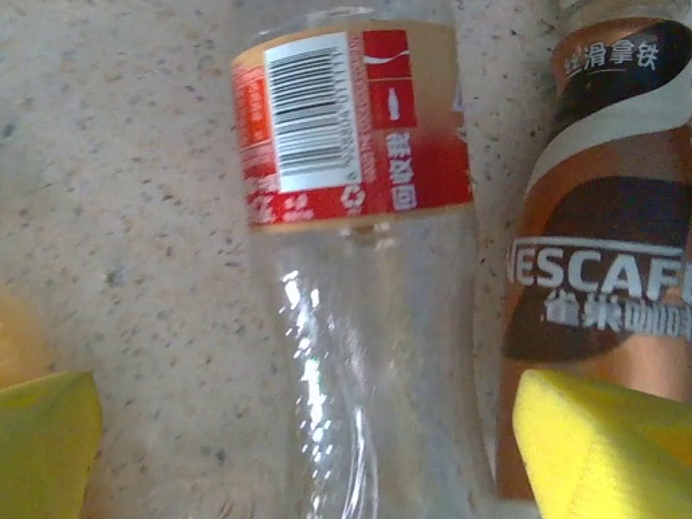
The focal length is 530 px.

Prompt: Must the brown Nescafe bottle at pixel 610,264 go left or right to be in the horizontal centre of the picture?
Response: left

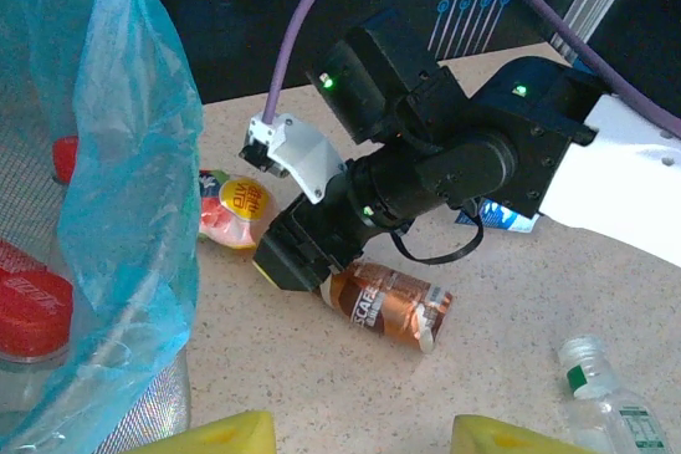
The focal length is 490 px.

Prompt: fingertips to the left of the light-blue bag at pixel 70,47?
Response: no

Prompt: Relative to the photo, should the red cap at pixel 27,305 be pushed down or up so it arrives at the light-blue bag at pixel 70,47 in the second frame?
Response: up

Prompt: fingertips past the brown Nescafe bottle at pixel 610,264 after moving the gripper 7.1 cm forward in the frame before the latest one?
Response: yes

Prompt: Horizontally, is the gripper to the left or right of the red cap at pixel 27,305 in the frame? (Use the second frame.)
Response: right

